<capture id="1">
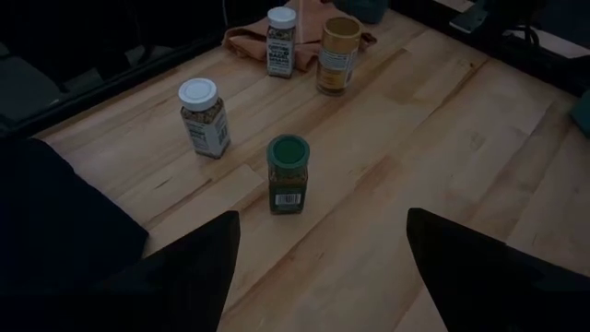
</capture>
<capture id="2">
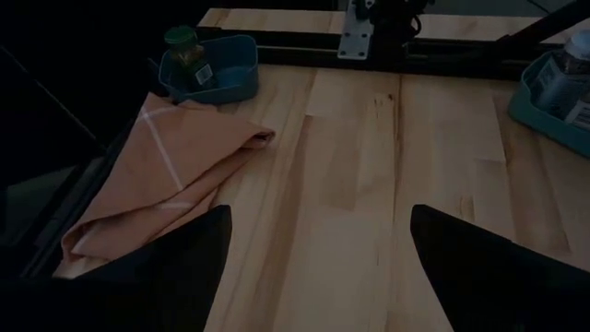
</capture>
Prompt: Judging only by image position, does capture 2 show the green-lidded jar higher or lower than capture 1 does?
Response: Higher.

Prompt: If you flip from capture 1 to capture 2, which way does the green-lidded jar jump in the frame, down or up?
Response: Up.

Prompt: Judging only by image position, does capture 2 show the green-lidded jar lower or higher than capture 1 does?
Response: Higher.

